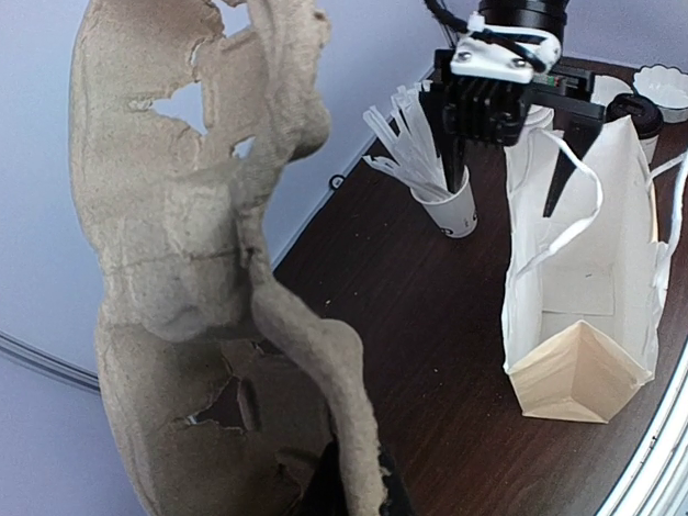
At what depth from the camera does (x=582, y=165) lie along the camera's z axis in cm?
18.5

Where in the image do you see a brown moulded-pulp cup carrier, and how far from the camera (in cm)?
(190, 268), 8.3 cm

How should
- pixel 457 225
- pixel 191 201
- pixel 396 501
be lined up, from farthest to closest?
pixel 457 225 > pixel 191 201 > pixel 396 501

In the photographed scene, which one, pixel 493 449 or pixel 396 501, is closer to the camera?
pixel 396 501

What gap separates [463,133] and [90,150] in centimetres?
14.3

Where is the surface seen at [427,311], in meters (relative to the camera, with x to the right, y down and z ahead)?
(0.125, 0.079, 0.539)

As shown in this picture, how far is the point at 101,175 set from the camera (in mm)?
93

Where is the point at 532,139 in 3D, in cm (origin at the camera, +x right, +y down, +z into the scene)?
(14.5, -9.2, 25.0)

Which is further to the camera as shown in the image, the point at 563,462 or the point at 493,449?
the point at 493,449

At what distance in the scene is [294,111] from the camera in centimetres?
7.2

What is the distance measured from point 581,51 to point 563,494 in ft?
2.94

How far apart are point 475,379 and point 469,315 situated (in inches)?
3.70

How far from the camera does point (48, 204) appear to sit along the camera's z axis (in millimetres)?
466

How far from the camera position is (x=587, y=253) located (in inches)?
15.94

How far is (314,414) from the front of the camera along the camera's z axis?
10.3cm

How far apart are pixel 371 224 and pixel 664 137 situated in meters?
0.57

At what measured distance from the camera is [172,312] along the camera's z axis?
8.9 centimetres

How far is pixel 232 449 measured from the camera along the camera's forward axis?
0.11 metres
